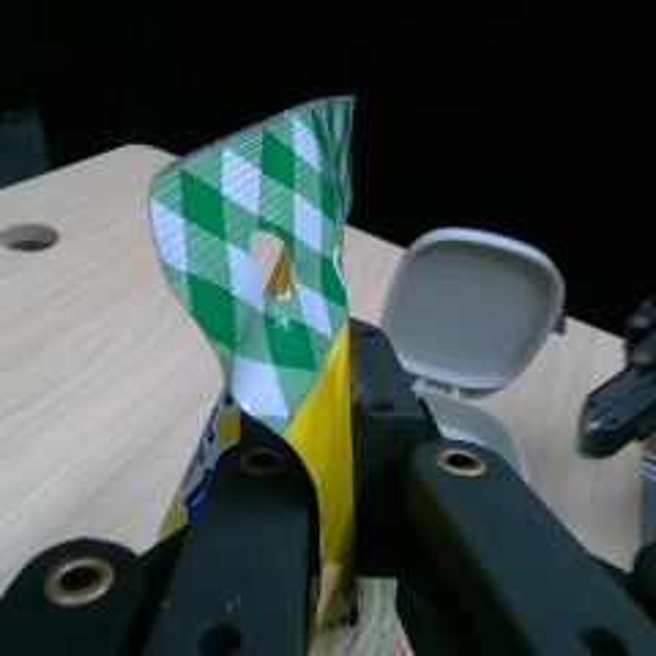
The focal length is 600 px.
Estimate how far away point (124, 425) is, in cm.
37.2
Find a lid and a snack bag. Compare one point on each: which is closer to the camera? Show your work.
Lid: pixel (471, 310), depth ~ 27.7 cm
Snack bag: pixel (263, 184), depth ~ 7.2 cm
Compare the depths: 7.2 < 27.7
Closer to the camera: snack bag
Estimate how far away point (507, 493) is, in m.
0.066
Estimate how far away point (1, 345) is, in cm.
40.8
